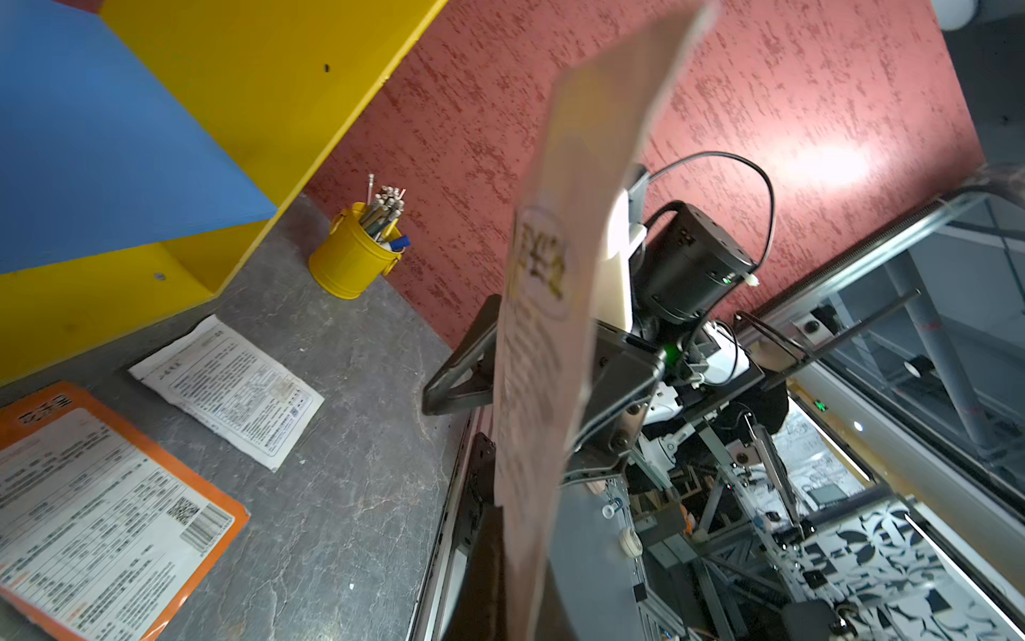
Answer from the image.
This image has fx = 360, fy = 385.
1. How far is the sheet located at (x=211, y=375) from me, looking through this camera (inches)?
14.0 in
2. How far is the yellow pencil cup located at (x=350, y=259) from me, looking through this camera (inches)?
21.1 in
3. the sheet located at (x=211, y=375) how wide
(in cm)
9.3 cm
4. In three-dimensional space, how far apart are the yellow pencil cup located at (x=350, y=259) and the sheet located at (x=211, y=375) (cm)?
23.2 cm
